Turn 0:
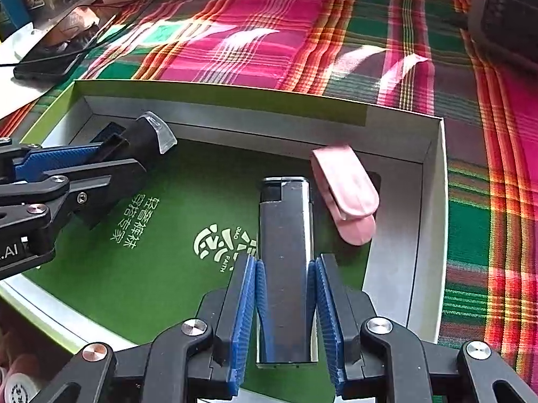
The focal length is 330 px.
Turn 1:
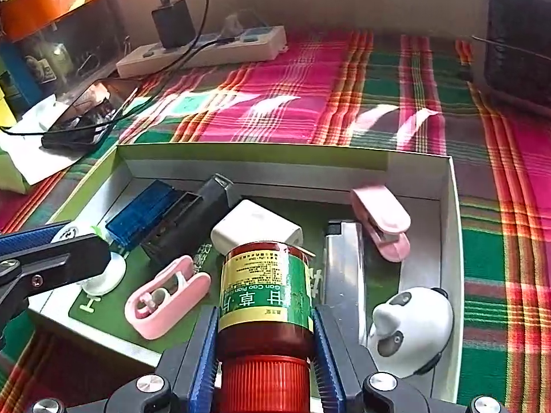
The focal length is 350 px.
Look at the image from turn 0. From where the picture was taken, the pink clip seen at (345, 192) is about 13.6 centimetres away.
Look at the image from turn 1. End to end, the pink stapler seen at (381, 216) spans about 4.5 centimetres.
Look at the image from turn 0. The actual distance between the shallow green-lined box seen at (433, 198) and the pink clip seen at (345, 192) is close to 4.1 centimetres.
